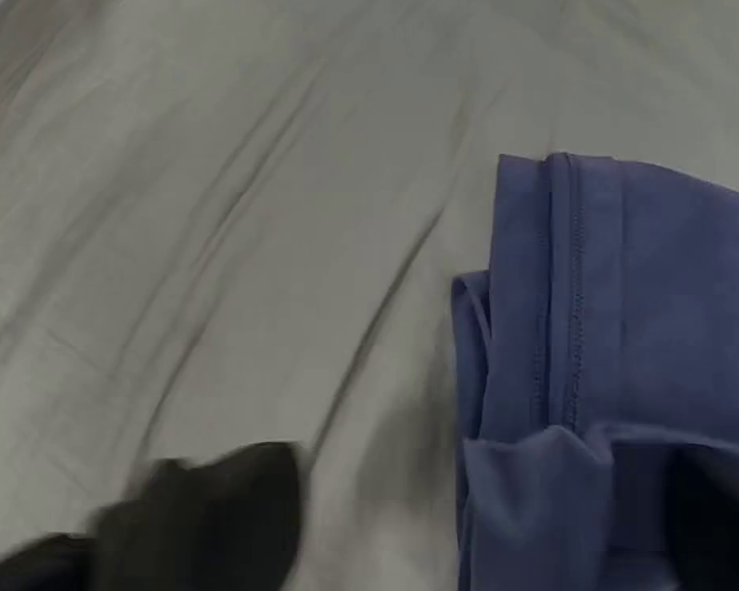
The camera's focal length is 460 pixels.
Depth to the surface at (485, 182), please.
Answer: 6.6 inches
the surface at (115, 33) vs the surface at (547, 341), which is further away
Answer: the surface at (115, 33)
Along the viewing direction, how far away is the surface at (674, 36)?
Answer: 7.6 inches
